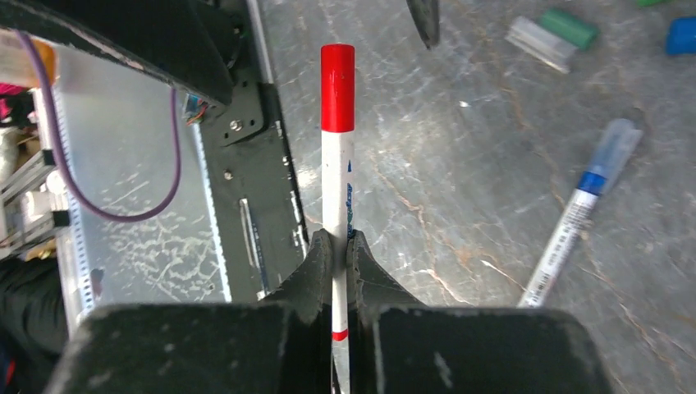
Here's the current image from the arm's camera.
<question>Please tell me the depth of the spot at pixel <111, 88> as seen from the camera.</question>
<answer>about 20 inches</answer>
<question>Depth estimate for the spot at pixel <108, 24>, please.</question>
<answer>about 4 inches</answer>
<question>what is distance of the spot at pixel <418, 50> to the camera</question>
<answer>about 10 inches</answer>
<question>For the spot at pixel <418, 281> and the spot at pixel <625, 353>, which is farther from the camera?</question>
<answer>the spot at pixel <418, 281></answer>
<question>Please report the distance between the lens and the spot at pixel <610, 57>.</question>
<answer>about 8 inches</answer>
<question>Depth of the spot at pixel <660, 197> from the viewer?</question>
<answer>about 8 inches</answer>
